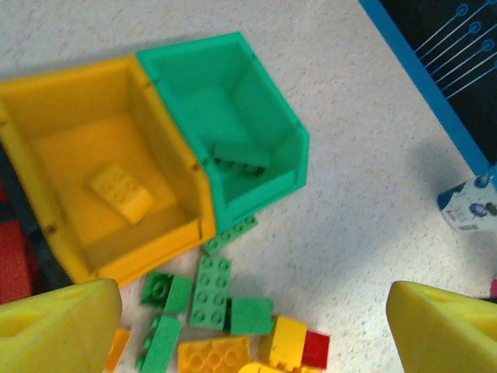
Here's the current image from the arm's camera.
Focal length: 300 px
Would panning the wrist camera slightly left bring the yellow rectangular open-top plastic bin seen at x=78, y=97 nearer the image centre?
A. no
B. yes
B
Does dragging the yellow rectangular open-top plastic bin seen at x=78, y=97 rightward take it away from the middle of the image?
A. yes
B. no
B
